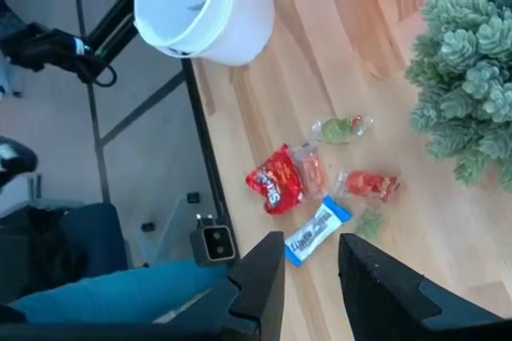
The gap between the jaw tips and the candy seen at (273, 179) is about 0.31 m.
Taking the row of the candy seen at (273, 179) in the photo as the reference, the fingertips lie below it.
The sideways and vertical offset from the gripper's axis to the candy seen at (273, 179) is 0.03 m left and 0.08 m down.
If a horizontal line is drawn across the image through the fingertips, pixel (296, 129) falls above it.
